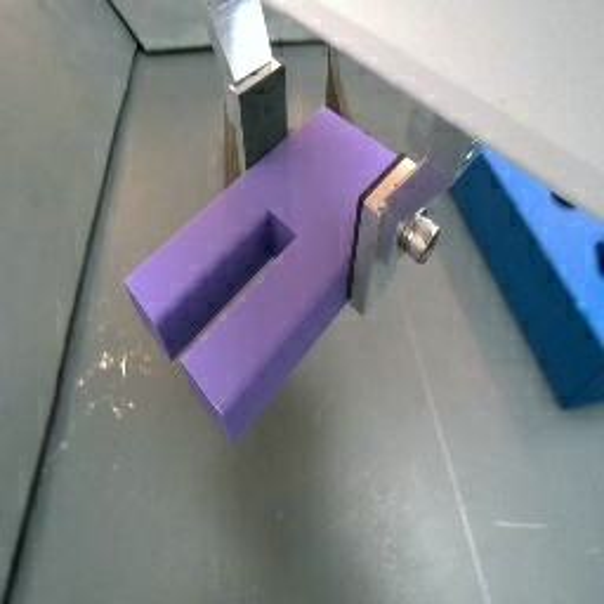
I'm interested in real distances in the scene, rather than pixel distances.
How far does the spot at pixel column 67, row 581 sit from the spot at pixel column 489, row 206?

It's about 336 millimetres.

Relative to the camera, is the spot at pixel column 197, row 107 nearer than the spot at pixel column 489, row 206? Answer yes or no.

No

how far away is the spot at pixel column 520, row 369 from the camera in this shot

254 millimetres.

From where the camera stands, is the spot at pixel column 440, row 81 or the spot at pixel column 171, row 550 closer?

The spot at pixel column 440, row 81 sits closer.

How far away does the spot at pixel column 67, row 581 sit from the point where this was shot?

Approximately 196 millimetres.

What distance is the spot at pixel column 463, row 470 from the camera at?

Approximately 222 millimetres.

